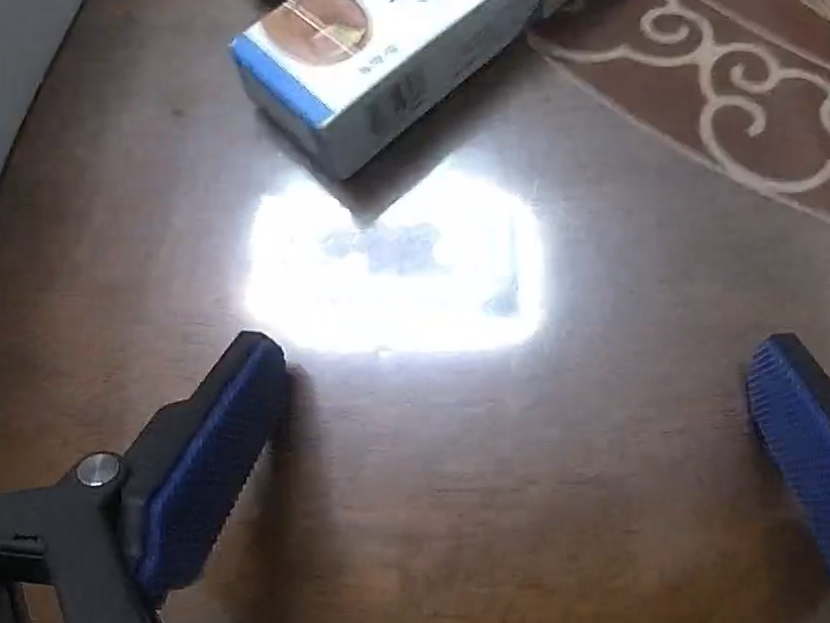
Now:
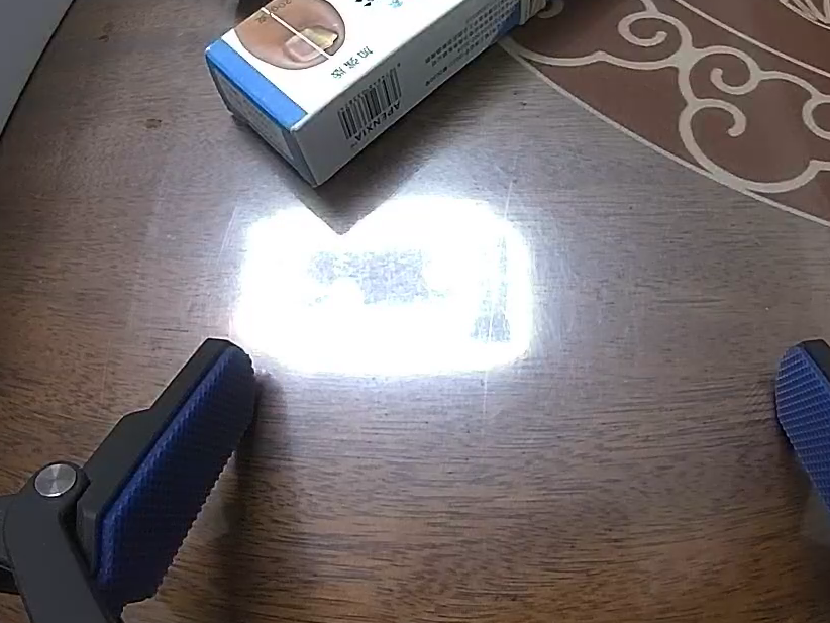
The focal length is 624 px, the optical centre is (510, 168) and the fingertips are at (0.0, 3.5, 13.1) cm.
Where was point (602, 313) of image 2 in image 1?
[622, 310]
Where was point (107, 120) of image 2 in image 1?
[130, 109]
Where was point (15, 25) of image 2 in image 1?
[34, 13]
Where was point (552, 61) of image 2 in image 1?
[576, 56]
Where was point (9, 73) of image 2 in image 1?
[29, 62]
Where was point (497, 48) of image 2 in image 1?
[521, 43]
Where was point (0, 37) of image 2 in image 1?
[19, 25]
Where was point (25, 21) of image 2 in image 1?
[44, 9]
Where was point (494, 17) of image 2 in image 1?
[518, 12]
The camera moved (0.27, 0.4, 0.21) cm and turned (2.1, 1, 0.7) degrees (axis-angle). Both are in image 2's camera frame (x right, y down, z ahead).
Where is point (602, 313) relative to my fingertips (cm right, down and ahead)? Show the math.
In image 1: (622, 310)
Lens distortion: small
Corrected for the turn = (622, 310) rotated by (-2.1, -1, -0.7) degrees = (614, 332)
Disparity in y = 332 - 313 = 19 px
Pixels from centre = 332 - 168 = 164 px
Depth = (focal length · move down - pixels from centre · move ahead) / disparity = (624 · 0.4 - 164 · 0.21) / 19 = (249.6 - 34.44) / 19 = 215.16 / 19 = 11.3 cm
Right of the camera = (x - centre x) · depth / focal length = (602 - 510) · 11.3 / 624 = 1.7 cm
Down from the camera = (y - centre y) · depth / focal length = (313 - 168) · 11.3 / 624 = 2.6 cm
From the fingertips = (right, down, depth) - fingertips = (1.7, 2.6, 11.3) - (0.0, 3.5, 13.1) = (1.7, -0.9, -1.8) cm
Between the fingers? maybe
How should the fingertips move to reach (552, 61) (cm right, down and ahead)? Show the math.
In image 1: (576, 56)
Lens distortion: small
Corrected for the turn = (576, 56) rotated by (-2.1, -1, -0.7) degrees = (563, 79)
Disparity in y = 79 - 61 = 18 px
Pixels from centre = 79 - 168 = -89 px
Depth = (focal length · move down - pixels from centre · move ahead) / disparity = (624 · 0.4 - (-89) · 0.21) / 18 = (249.6 - (-18.69)) / 18 = 268.29 / 18 = 14.9 cm
Right of the camera = (x - centre x) · depth / focal length = (552 - 510) · 14.9 / 624 = 1.0 cm
Down from the camera = (y - centre y) · depth / focal length = (61 - 168) · 14.9 / 624 = -2.6 cm
From the fingertips = (right, down, depth) - fingertips = (1.0, -2.6, 14.9) - (0.0, 3.5, 13.1) = (1.0, -6.1, 1.8) cm
Between the fingers? no
